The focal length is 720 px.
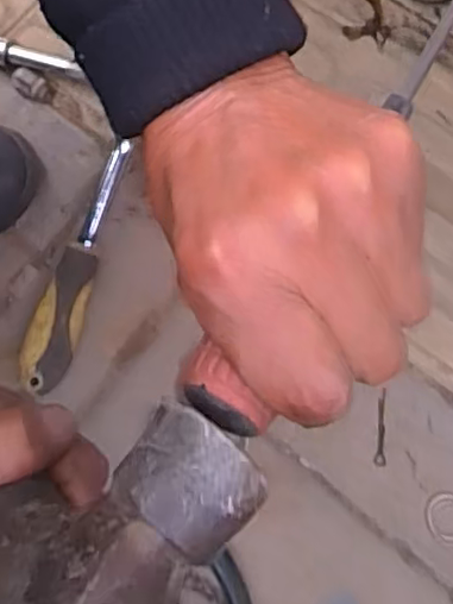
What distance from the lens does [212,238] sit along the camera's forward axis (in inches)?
7.59

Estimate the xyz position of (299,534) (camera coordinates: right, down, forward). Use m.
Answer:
(0.049, 0.151, 0.526)

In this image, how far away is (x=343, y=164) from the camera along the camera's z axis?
7.65 inches

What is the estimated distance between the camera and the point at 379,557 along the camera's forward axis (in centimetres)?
52.7

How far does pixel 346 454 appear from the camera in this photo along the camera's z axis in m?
0.536

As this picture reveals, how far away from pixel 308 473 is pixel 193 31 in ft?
1.266

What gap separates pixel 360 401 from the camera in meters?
0.543

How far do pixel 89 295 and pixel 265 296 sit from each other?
14.18 inches

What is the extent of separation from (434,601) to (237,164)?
41.3cm

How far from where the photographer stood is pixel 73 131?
576 mm

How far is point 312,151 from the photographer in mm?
198

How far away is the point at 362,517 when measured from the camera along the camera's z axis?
53.3 cm

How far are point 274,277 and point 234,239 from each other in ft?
0.047

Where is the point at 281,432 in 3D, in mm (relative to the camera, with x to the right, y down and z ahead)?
(39, 87, 537)

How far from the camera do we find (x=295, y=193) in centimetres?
19.1

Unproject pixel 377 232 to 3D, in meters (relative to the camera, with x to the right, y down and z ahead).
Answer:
(0.042, -0.020, 0.203)

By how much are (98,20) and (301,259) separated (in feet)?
0.335
